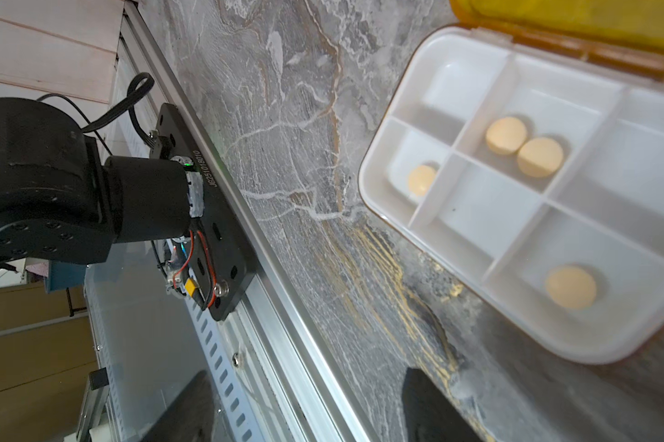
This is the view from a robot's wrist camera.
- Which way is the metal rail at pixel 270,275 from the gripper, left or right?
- left
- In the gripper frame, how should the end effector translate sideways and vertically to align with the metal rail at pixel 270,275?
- left: 2.9 cm, down: 3.8 cm
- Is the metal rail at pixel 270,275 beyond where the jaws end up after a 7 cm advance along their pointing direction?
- yes
